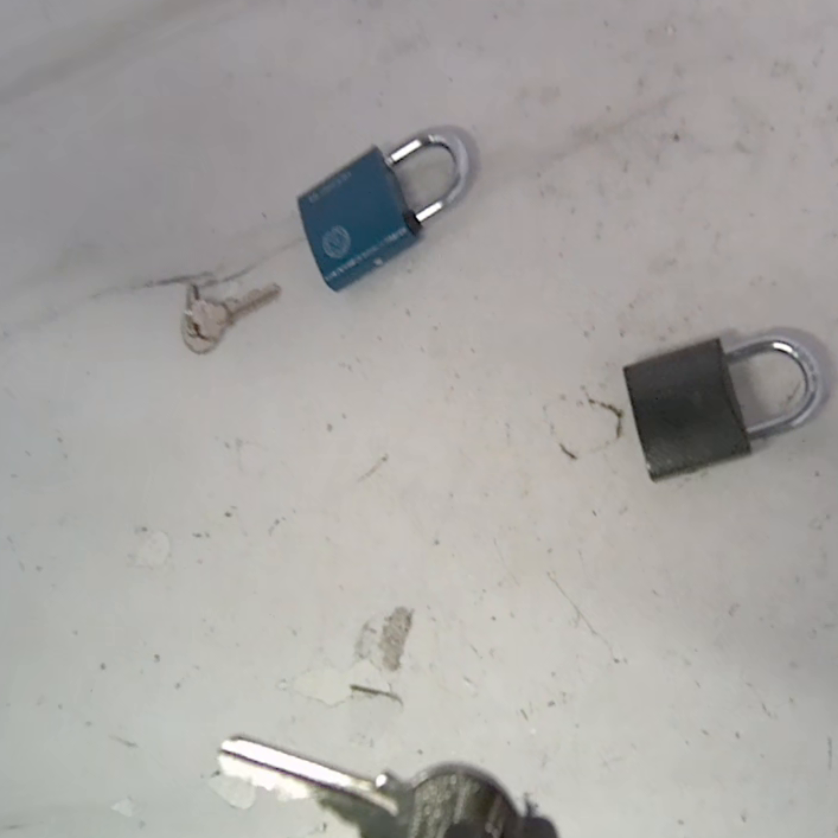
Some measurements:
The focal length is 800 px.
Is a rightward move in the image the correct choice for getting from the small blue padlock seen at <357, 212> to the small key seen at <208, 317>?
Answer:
No.
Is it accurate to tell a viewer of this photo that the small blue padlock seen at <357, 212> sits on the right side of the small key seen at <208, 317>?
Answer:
Yes.
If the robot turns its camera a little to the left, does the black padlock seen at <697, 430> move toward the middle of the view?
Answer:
No.
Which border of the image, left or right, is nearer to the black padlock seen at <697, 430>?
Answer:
Right.
